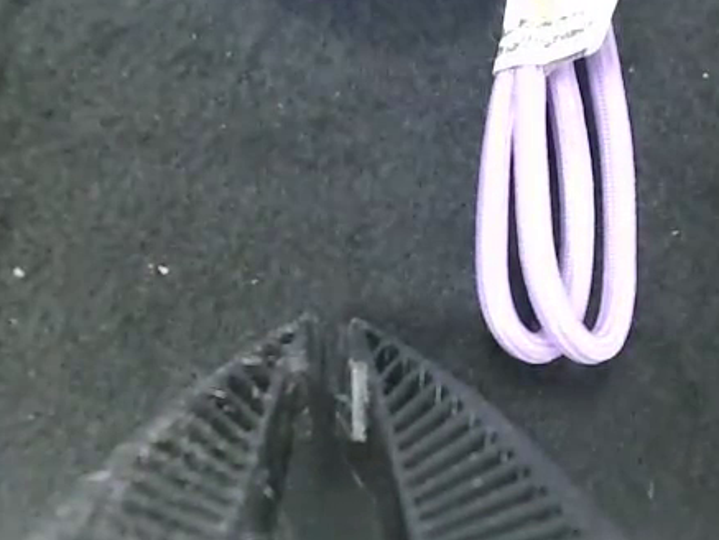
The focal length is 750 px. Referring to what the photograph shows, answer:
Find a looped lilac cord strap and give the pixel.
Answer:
(614, 190)

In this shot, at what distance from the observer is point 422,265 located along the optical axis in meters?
0.151

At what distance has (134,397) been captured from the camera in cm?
14.5

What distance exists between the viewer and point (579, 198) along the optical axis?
147 millimetres

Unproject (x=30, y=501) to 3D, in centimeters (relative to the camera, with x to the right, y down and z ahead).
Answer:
(-6.1, 4.3, 14.3)

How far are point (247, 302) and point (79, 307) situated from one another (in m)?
0.031

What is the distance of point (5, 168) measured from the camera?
0.143 meters

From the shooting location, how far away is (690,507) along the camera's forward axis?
6.16 inches

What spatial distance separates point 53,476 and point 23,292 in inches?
1.38

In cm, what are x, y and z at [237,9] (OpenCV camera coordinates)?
(-2.4, -5.2, 14.8)

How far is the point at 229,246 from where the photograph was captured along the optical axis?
0.484 ft

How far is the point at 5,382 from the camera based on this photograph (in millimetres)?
143

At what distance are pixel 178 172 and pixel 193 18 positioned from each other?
31 mm

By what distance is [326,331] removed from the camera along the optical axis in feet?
0.488

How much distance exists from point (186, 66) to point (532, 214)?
0.074 meters
